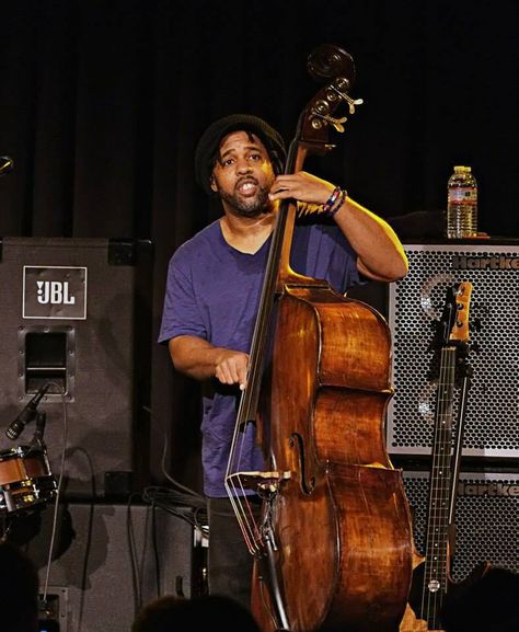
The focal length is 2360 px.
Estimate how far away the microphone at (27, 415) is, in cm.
714.1
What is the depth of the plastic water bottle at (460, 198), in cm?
766.0
